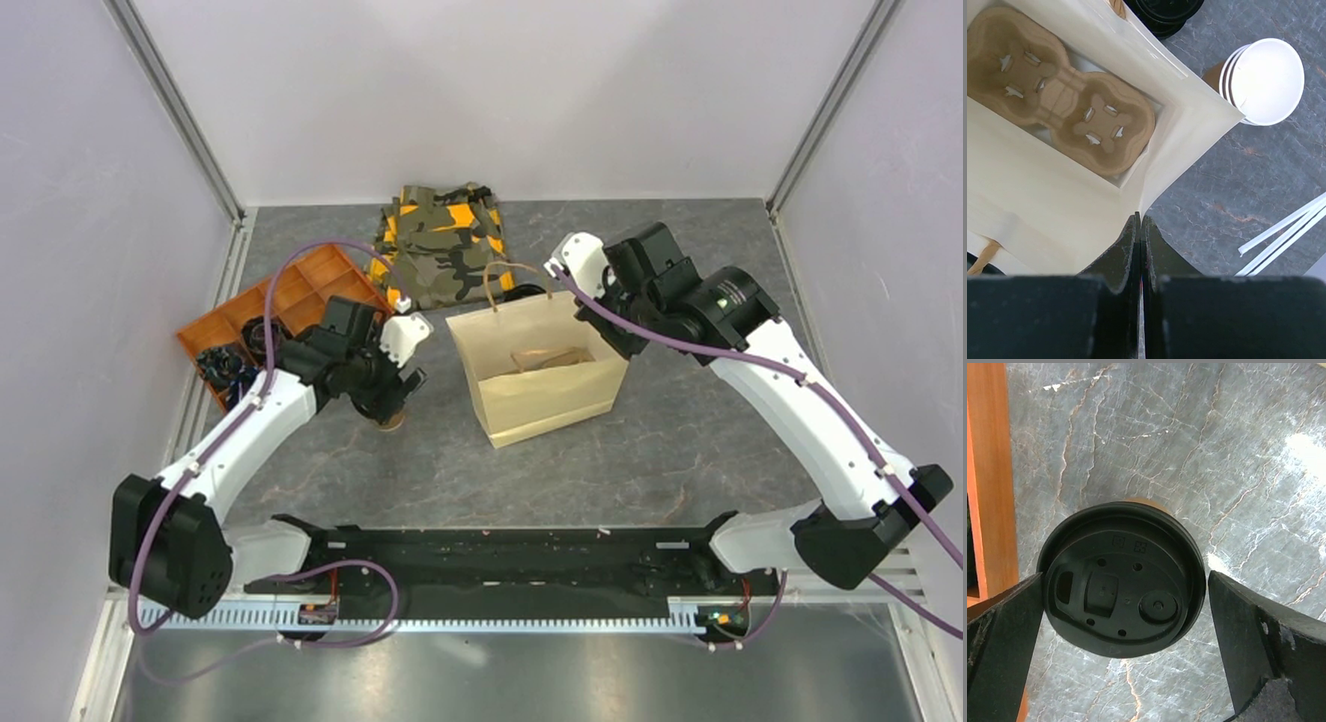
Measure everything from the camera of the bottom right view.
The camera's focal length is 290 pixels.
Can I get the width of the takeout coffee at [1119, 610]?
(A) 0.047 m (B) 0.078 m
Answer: (B)
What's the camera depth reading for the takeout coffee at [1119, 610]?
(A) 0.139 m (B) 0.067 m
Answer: (A)
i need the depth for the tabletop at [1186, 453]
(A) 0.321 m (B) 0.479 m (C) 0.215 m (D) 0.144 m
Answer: (C)
